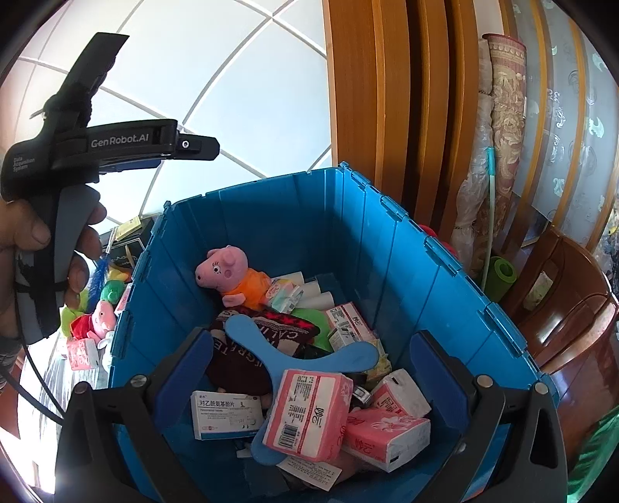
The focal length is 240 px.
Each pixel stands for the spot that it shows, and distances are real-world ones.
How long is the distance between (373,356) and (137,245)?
734 mm

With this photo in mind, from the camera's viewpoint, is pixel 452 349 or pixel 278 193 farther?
pixel 278 193

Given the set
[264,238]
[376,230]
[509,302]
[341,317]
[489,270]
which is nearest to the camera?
[376,230]

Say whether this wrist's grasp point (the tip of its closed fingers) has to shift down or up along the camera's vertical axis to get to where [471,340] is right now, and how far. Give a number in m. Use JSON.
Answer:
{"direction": "down", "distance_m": 0.050}

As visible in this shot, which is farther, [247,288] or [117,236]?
[117,236]

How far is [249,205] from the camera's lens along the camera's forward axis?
0.50m

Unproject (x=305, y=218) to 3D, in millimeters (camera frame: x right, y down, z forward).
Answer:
(-8, -102, 557)

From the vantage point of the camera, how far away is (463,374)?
0.228 feet

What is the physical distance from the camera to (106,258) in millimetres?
568

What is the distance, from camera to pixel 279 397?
10.92 inches

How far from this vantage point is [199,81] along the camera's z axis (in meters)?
0.48

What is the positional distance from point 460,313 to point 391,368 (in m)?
0.22

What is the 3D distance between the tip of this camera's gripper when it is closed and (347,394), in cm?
19.9

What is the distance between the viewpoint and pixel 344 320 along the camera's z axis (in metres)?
0.49

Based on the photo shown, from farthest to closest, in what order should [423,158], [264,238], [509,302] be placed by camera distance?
1. [509,302]
2. [423,158]
3. [264,238]

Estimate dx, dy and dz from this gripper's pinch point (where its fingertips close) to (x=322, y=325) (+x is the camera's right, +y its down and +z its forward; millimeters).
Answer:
(26, 94, 345)

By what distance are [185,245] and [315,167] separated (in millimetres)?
491

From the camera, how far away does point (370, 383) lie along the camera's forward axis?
36.9 cm

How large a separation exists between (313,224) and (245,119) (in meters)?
0.38

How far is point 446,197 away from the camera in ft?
2.43

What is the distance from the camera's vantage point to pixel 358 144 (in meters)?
0.60

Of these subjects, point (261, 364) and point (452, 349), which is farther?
point (261, 364)

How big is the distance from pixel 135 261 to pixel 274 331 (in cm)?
58.2

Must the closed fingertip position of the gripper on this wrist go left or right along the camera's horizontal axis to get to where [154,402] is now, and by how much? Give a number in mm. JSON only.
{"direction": "left", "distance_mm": 53}

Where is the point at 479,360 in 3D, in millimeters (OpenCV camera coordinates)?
(187, 108, 196)

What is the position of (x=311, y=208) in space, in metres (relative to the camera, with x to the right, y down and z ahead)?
(0.006, -0.125, 0.548)

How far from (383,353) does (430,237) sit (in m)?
0.25
